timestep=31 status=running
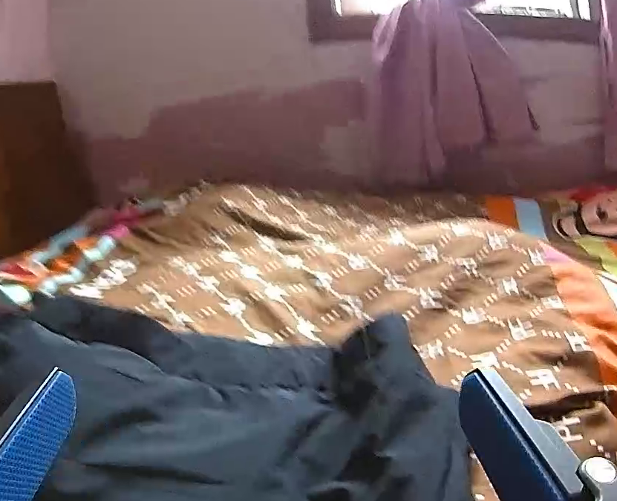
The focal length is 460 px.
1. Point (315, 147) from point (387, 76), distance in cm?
30.5
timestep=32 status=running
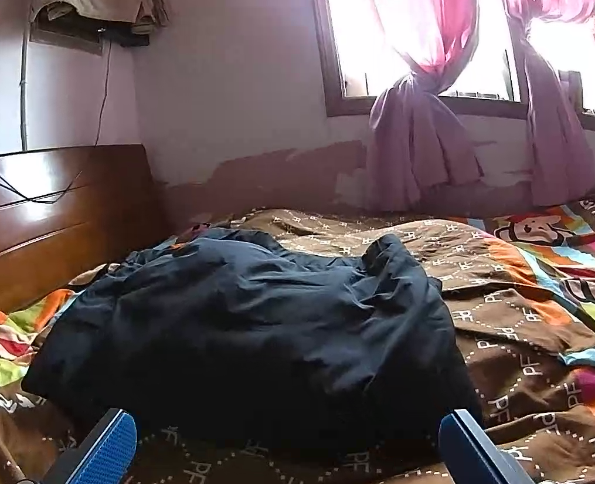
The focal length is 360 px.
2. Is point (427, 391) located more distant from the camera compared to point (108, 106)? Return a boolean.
false
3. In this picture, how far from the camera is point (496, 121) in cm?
131.4
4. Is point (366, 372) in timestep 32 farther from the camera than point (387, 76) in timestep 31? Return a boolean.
false
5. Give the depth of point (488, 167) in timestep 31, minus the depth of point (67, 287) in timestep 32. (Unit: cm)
32.3
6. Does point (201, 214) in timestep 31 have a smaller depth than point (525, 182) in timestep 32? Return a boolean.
true
